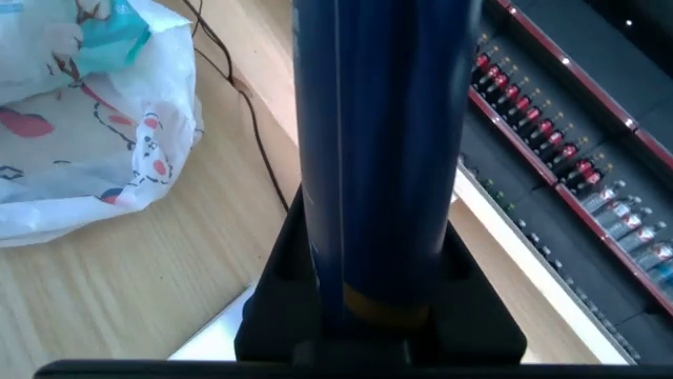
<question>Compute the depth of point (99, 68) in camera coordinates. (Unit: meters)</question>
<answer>0.307</answer>
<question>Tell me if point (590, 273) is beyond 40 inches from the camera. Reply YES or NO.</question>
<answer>YES</answer>
